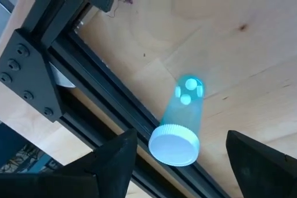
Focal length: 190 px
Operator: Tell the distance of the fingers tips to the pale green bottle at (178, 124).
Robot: 0.018 metres
